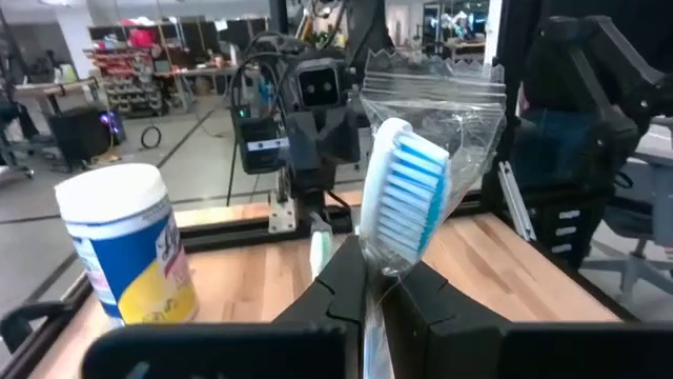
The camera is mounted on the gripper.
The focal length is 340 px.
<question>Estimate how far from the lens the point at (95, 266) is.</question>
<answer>Roughly 39.7 centimeters from the viewpoint.</answer>
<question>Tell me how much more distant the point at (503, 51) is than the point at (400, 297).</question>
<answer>The gap is 51.0 centimeters.</answer>
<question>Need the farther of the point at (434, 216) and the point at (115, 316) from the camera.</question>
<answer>The point at (115, 316).</answer>
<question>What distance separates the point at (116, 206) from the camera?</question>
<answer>That's 38.7 centimeters.</answer>
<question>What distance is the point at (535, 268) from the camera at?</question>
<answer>I'd estimate 58.5 centimeters.</answer>
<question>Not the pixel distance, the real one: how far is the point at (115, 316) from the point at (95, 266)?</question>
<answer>Close to 8.4 centimeters.</answer>
